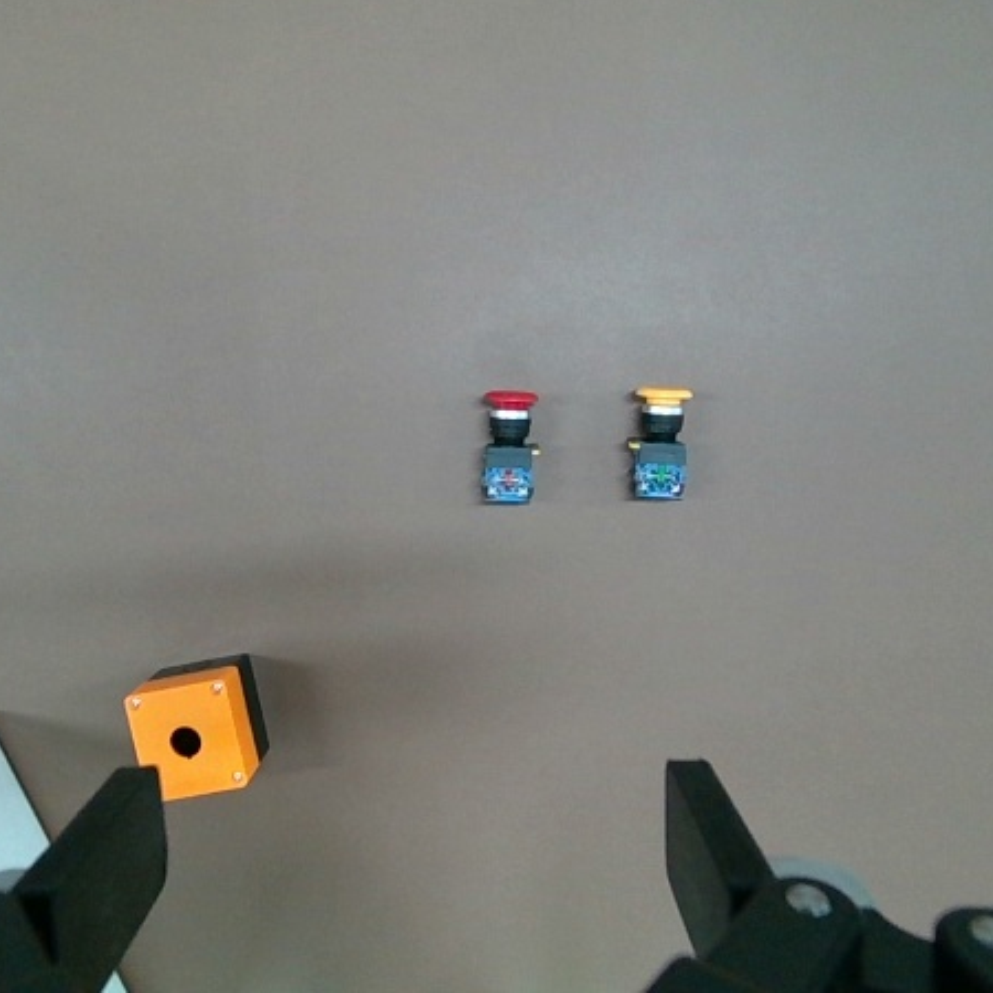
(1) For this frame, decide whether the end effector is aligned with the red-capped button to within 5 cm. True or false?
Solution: false
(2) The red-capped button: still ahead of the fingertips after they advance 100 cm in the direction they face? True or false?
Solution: false
